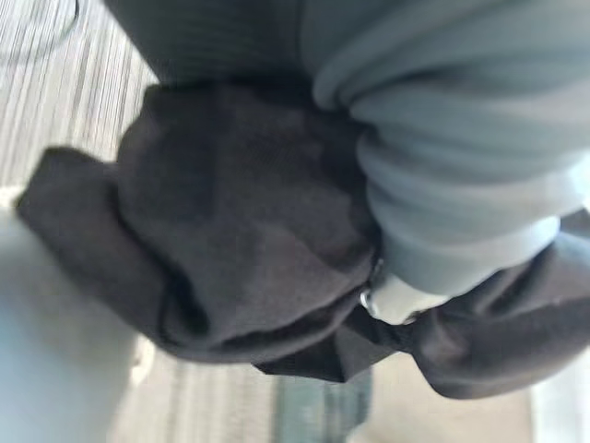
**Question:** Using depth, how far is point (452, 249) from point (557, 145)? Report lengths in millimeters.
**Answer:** 35mm

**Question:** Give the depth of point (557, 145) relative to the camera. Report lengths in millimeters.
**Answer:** 53mm

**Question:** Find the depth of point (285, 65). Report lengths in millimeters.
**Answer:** 77mm

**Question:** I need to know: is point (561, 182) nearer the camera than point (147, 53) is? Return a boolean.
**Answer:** True

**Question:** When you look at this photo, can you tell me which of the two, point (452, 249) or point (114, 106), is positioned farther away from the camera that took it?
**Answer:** Point (114, 106)

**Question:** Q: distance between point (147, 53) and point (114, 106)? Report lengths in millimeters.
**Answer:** 587mm

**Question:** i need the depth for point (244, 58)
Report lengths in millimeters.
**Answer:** 76mm

